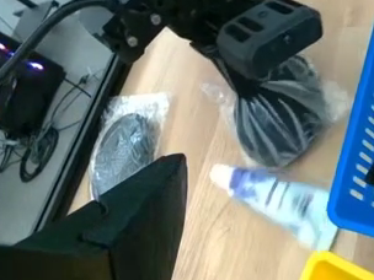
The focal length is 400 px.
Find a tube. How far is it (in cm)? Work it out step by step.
Location: (275, 199)
Edges: (241, 167), (338, 232)
Apparent size = sqrt((338 - 241)^2 + (232 - 167)^2) = 117 px
Actual size: about 7.8 cm
Distance from the camera = focal length * actual size / apparent size = 400 * 7.8 / 117 = 26.7 cm
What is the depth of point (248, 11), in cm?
23.5
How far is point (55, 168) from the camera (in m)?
2.019
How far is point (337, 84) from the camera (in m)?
0.296
